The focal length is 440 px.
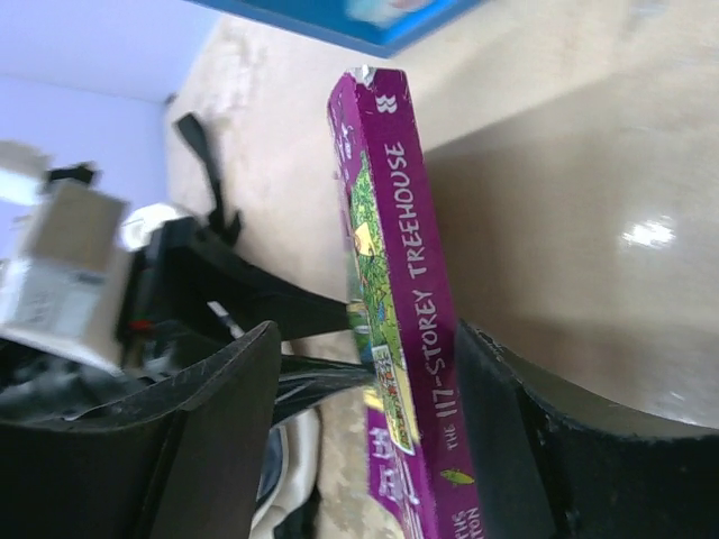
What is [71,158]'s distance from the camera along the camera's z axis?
0.735 m

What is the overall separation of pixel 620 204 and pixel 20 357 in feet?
0.907

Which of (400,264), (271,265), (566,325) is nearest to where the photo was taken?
(400,264)

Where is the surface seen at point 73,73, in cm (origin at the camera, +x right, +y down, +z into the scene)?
(-46.3, -31.9, 68.5)

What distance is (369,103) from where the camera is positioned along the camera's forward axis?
147mm

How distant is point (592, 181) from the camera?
0.171 meters

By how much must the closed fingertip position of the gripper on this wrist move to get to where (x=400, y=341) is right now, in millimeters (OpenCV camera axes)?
(12, 3, -4)

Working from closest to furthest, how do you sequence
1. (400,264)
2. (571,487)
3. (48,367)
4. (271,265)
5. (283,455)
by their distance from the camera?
(571,487) → (400,264) → (48,367) → (283,455) → (271,265)

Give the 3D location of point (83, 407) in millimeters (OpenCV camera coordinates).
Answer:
(-142, 65, 218)

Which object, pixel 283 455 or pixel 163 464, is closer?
pixel 163 464

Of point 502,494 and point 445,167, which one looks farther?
point 445,167

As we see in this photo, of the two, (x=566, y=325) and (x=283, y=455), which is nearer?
(x=566, y=325)

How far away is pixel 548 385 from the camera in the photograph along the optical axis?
88 mm

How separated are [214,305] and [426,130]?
0.505 feet

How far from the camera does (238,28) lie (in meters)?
0.477

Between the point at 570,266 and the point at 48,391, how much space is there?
0.812ft

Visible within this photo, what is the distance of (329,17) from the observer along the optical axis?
232 millimetres

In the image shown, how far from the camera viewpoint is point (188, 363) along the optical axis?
18.3 centimetres

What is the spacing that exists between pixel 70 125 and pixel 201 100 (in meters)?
0.305

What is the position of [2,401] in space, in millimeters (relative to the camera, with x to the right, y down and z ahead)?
(-177, 61, 212)

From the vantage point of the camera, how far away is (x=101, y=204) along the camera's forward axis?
0.506ft

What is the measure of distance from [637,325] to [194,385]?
0.497 ft

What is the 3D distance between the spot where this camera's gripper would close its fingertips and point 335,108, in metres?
0.085

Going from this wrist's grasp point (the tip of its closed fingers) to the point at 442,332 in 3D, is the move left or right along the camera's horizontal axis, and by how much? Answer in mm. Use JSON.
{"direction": "right", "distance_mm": 26}

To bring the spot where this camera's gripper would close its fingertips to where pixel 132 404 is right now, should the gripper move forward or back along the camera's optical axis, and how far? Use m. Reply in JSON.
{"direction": "back", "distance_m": 0.072}

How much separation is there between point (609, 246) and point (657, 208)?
2.1 centimetres

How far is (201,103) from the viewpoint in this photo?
0.604m
